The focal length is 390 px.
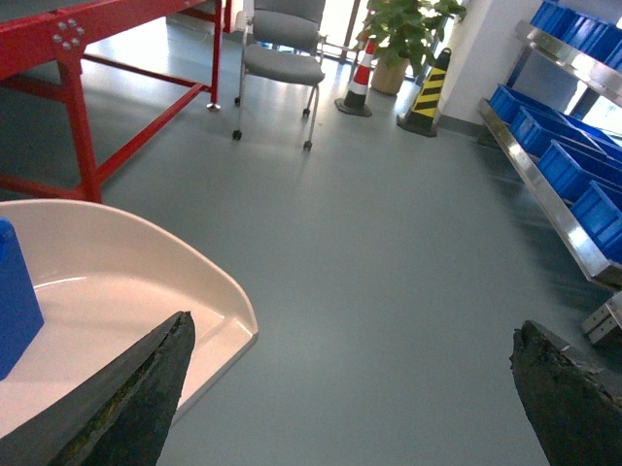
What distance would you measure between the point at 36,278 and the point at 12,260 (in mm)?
65

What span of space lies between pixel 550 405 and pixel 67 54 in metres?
1.441

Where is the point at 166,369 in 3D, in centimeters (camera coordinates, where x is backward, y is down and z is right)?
(-8.2, 2.7, -3.2)

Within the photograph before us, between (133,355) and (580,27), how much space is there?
2921 millimetres

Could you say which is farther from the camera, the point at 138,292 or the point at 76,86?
the point at 76,86

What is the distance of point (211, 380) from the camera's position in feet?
0.774

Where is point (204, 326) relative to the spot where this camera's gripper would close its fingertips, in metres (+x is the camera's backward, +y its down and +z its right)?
(-0.165, 0.035, -0.086)

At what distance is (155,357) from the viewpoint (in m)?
0.080

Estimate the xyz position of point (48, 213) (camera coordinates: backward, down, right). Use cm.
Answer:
(-25.4, -2.0, -17.7)

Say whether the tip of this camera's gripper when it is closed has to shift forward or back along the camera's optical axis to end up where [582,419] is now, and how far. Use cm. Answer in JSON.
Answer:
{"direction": "back", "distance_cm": 2.4}

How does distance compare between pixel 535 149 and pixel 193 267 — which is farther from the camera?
pixel 535 149

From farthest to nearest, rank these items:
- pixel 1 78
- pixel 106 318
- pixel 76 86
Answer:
pixel 76 86
pixel 1 78
pixel 106 318

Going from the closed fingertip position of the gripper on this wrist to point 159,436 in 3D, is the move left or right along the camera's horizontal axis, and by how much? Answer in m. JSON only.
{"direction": "left", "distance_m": 0.043}

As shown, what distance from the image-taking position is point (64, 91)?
120.8 cm

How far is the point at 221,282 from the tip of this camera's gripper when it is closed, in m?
0.184

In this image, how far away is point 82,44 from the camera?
46.10 inches

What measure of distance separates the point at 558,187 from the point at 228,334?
225.7cm

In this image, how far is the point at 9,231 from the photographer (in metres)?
0.202

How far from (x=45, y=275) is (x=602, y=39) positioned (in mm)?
2610

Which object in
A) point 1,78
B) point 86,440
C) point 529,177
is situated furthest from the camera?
point 529,177

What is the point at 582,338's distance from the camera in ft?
5.855

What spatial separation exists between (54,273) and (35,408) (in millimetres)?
93

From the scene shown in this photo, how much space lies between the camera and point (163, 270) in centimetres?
27.9

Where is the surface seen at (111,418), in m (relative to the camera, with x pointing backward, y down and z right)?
(-0.066, 0.030, -0.035)

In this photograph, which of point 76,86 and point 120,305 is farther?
point 76,86

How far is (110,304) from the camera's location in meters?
0.268

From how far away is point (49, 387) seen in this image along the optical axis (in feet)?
0.718
